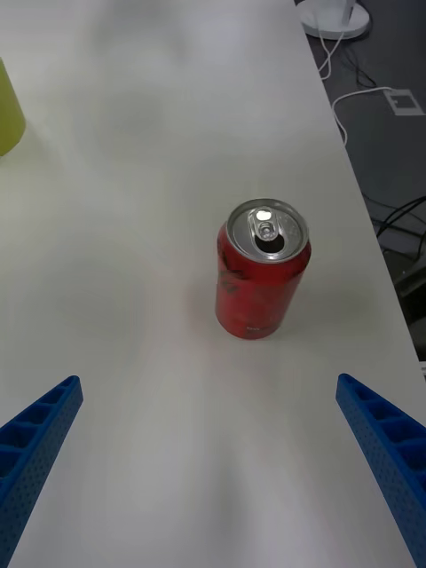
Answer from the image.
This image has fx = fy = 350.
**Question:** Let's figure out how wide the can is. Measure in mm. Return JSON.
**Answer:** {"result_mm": 59}

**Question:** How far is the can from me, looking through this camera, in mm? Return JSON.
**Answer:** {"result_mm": 224}

